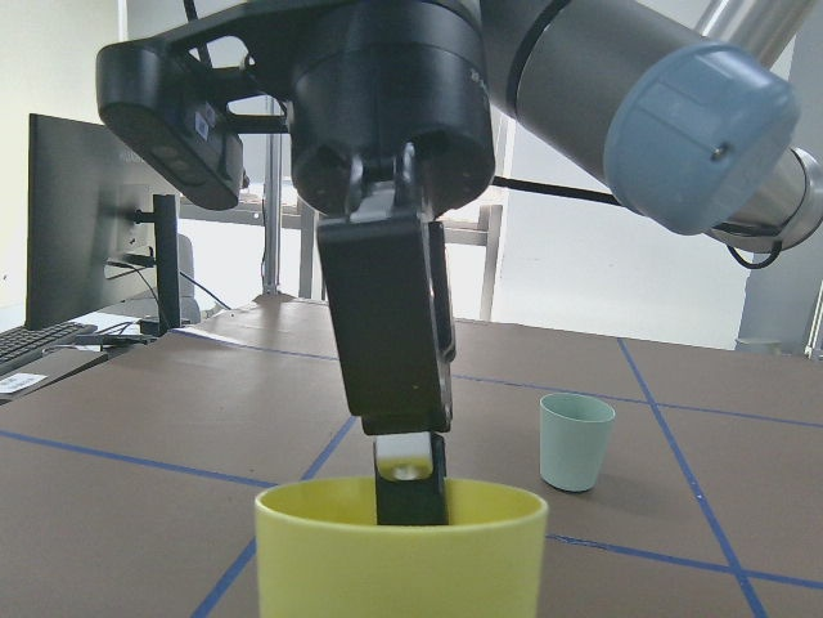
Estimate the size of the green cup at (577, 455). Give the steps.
True span ≈ 10.1 cm
Edge pixels: (577, 394), (577, 491)
Span in the image = 491 − 394 = 97 px
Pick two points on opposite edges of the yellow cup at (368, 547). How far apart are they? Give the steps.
True span ≈ 7.3 cm
Edge pixels: (257, 547), (542, 547)
Span in the image = 542 − 257 = 285 px
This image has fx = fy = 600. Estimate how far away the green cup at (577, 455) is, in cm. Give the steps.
Depth = focal length × true span / span in the image = 600 × 10.1 / 97 = 62.5 cm
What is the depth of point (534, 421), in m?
0.795
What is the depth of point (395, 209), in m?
0.167
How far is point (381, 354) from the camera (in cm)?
17.5
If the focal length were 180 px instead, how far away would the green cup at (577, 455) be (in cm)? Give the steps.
Depth = focal length × true span / span in the image = 180 × 10.1 / 97 = 18.7 cm
